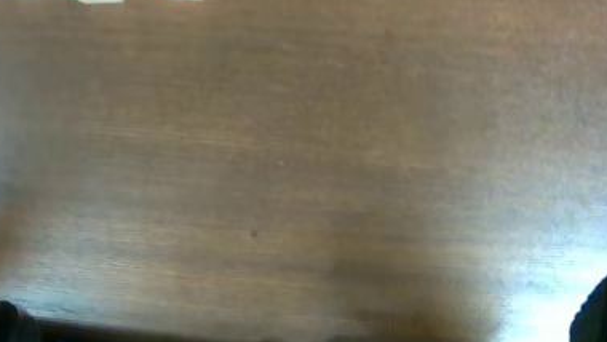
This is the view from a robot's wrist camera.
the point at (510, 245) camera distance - 34 cm
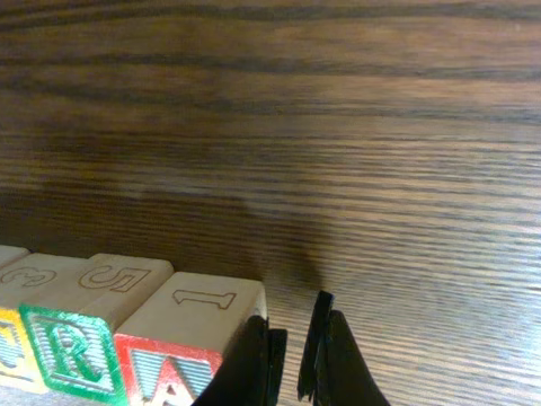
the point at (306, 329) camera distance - 11 cm
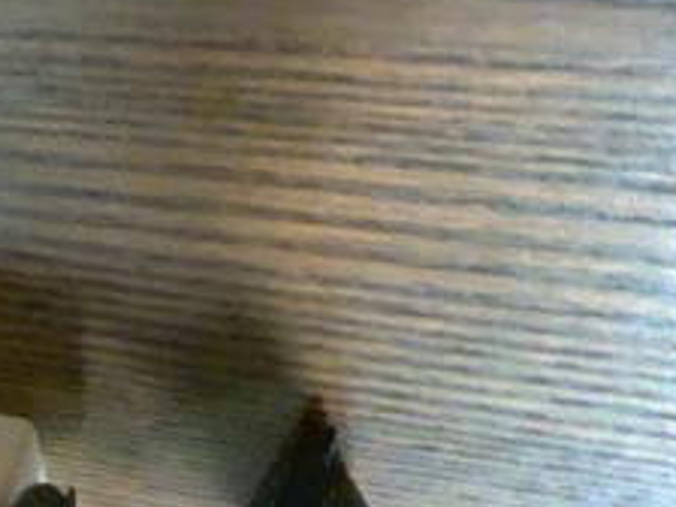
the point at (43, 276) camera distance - 9 cm
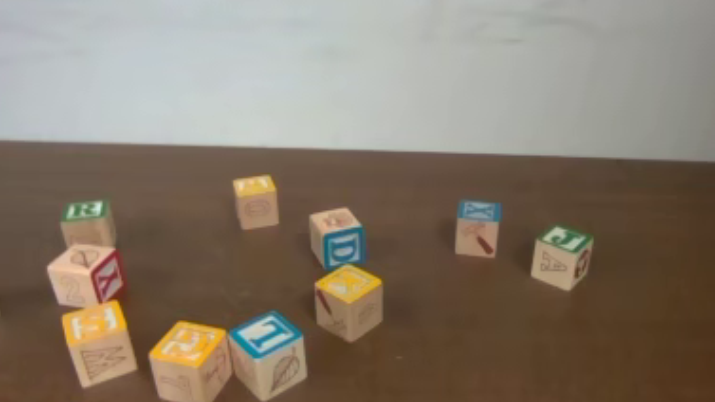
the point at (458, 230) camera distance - 46 cm
